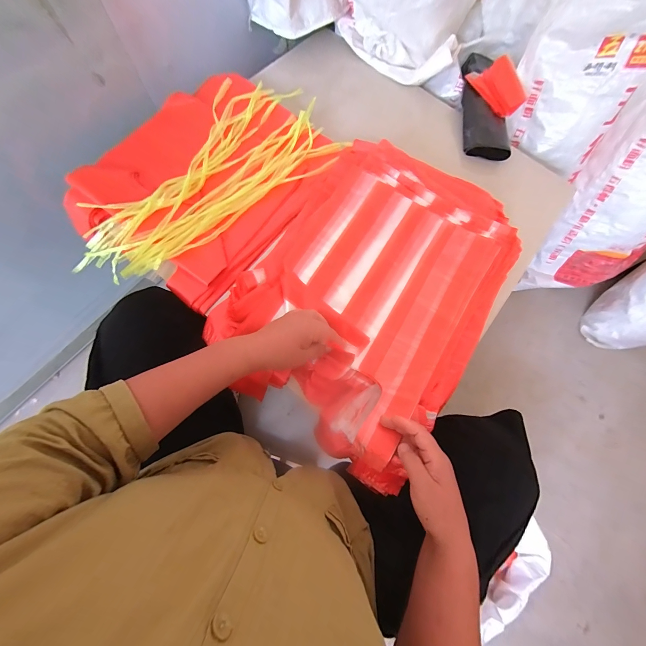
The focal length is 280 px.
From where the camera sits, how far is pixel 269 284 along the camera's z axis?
1.589ft

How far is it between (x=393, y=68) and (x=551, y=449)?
122.5cm

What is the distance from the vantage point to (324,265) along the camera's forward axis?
0.500 m

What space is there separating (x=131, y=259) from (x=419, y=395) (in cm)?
53.8

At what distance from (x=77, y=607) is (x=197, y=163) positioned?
0.617 m

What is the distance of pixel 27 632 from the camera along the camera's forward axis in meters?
0.152

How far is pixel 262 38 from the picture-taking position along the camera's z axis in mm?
749

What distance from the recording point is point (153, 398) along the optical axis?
312 millimetres

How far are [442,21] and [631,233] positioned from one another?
0.766 metres

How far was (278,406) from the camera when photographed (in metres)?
0.882

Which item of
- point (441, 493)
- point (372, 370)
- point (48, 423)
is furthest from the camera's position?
point (372, 370)

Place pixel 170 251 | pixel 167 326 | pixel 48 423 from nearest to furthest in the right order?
pixel 48 423 → pixel 170 251 → pixel 167 326

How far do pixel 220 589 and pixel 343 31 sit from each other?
1.093m

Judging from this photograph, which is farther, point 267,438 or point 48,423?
point 267,438

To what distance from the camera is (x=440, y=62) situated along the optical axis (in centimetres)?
66.8

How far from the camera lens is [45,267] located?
0.802m

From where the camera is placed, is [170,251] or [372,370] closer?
[372,370]

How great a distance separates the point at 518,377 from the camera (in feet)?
3.330

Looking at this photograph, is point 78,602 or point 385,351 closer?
point 78,602

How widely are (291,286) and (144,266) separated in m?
0.261

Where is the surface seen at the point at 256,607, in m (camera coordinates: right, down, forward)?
(-0.051, 0.216, 0.211)

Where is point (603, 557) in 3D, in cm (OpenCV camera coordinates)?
(82.0, 68.6, 81.3)

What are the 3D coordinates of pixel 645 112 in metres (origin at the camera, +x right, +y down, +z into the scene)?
(0.762, -0.497, 0.657)
